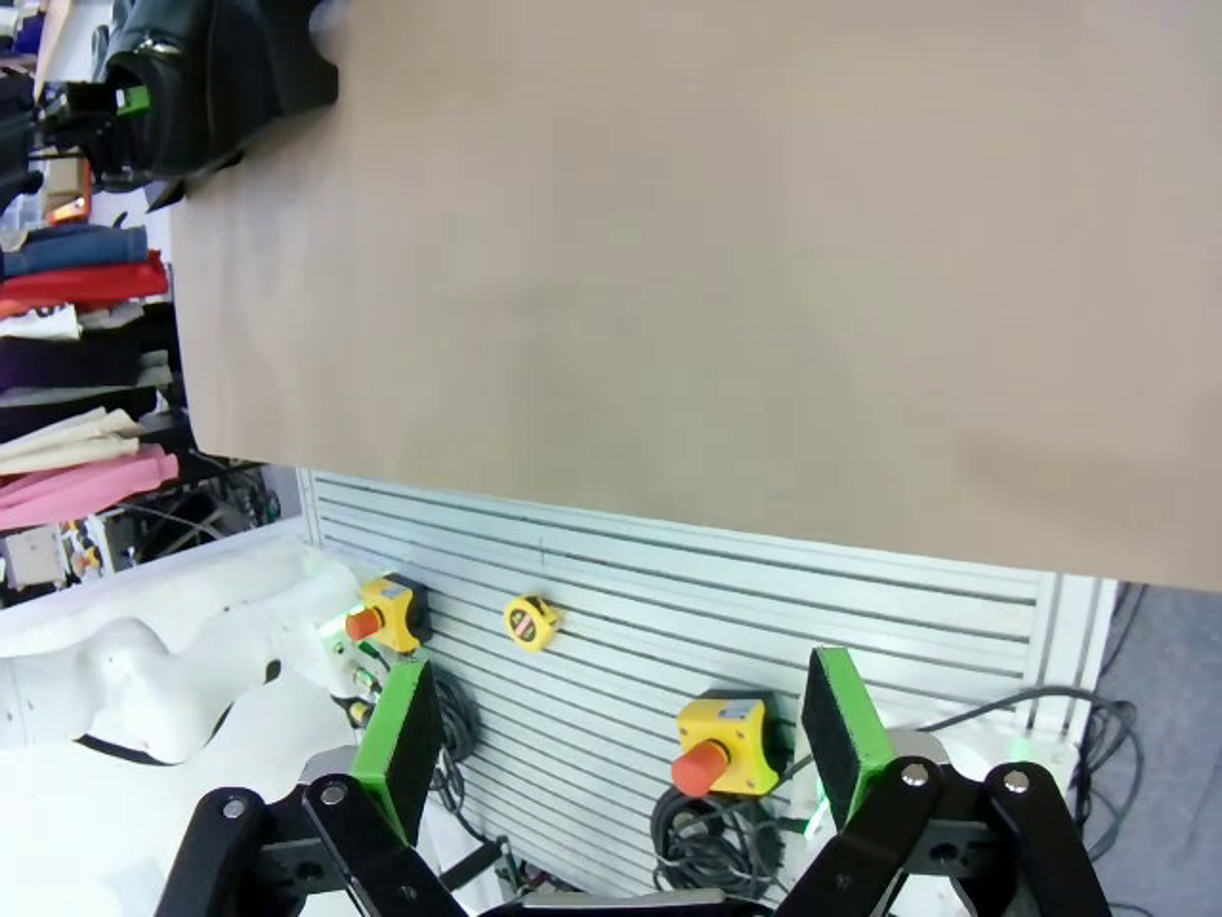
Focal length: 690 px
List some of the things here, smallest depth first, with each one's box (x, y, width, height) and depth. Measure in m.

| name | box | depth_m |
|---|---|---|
| yellow tape measure | [504, 596, 55, 55] | 0.730 |
| blue folded jeans | [2, 224, 147, 53] | 1.299 |
| red folded cloth | [0, 250, 168, 67] | 1.350 |
| pink folded cloth | [0, 445, 179, 84] | 1.374 |
| cream folded cloth | [0, 407, 141, 69] | 1.458 |

